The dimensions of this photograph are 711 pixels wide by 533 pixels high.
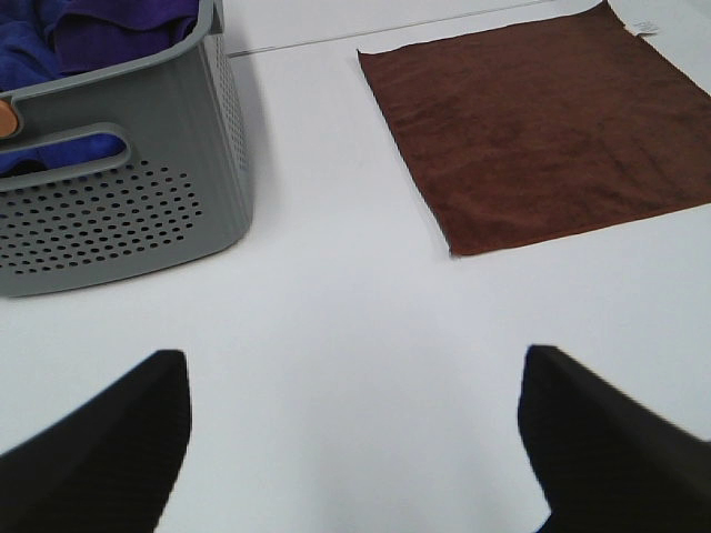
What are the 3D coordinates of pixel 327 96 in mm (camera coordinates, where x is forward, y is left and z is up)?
(626, 30, 167)

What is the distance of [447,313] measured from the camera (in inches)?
16.81

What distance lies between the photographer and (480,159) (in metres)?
0.54

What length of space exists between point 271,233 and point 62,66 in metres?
0.23

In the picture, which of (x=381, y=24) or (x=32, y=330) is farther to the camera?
(x=381, y=24)

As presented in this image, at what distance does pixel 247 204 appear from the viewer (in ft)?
1.56

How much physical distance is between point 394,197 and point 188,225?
19.0 cm

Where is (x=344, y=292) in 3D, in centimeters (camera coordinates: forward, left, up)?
(44.5, 0.7, -4.1)

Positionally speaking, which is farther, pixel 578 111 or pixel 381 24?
pixel 381 24

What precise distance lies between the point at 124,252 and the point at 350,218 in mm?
191

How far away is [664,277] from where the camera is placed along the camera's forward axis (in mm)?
438

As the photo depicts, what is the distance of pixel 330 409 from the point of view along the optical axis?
0.38 metres

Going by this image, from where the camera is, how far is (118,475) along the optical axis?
87 millimetres

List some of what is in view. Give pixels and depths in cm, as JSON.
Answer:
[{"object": "towel", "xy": [533, 123], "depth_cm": 57.1}]

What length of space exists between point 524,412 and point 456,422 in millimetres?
268

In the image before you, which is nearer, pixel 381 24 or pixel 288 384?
pixel 288 384

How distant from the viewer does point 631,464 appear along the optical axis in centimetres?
7.9

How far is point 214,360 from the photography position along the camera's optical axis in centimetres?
41.2
